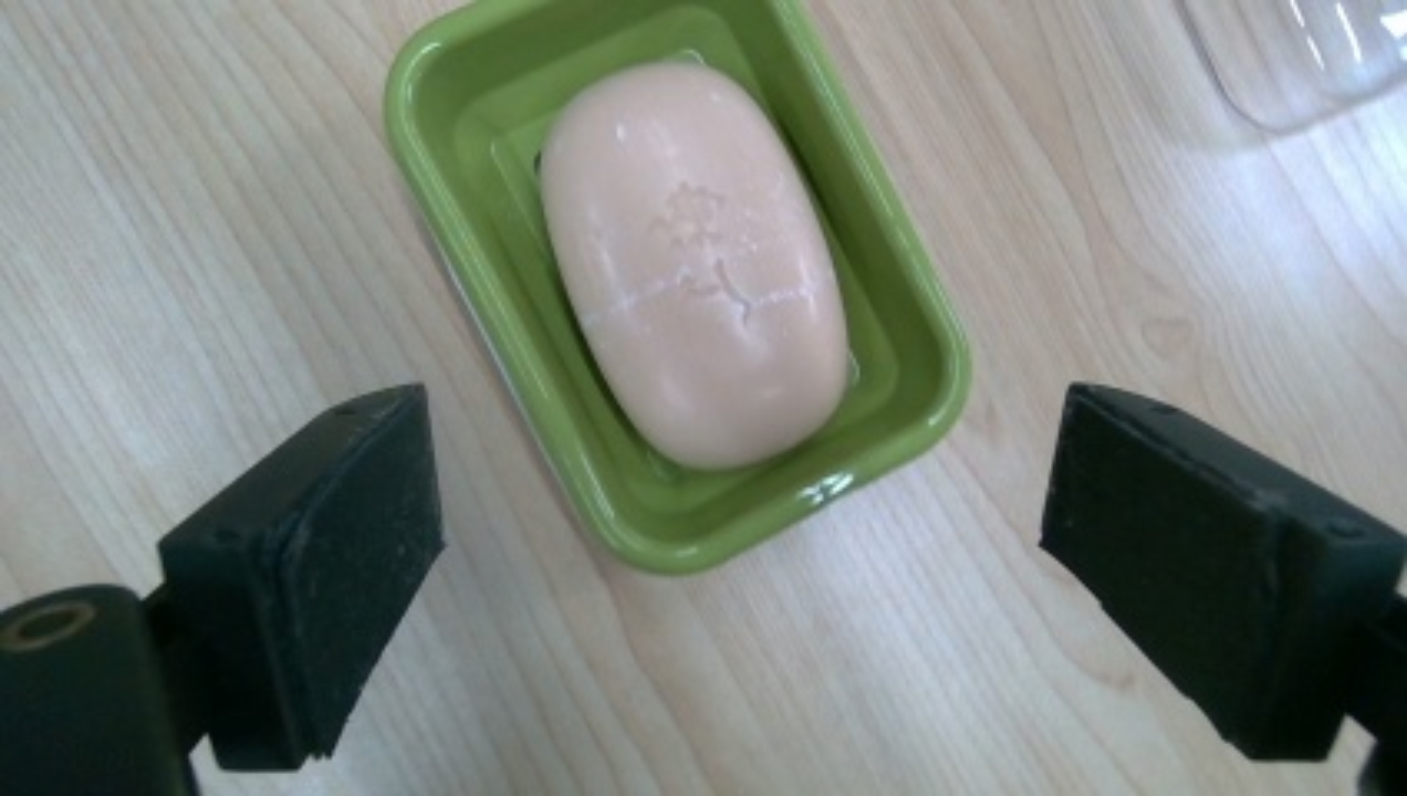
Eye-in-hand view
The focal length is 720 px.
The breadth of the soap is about 2.2 inches.
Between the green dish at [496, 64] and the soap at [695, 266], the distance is 2.9 inches.
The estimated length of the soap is 3.5 inches.
